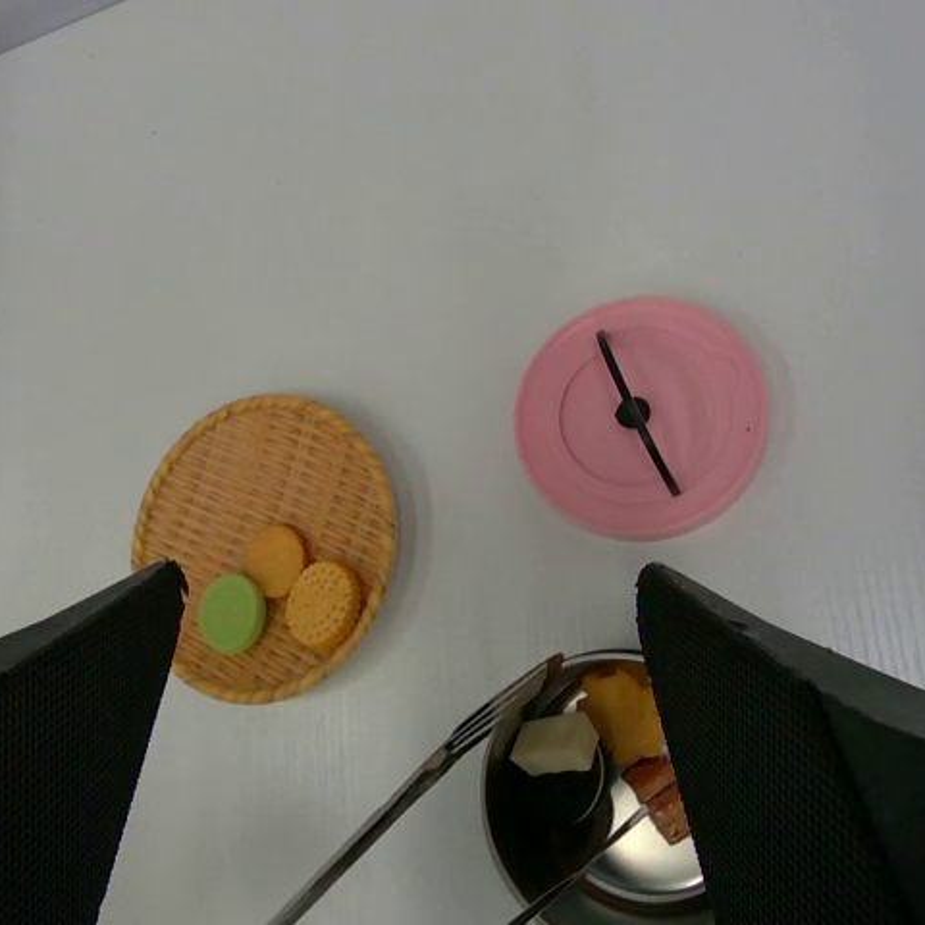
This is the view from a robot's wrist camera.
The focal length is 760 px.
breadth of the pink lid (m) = 0.12
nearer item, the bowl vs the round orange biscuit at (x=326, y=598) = bowl
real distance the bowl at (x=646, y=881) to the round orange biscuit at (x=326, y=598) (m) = 0.20
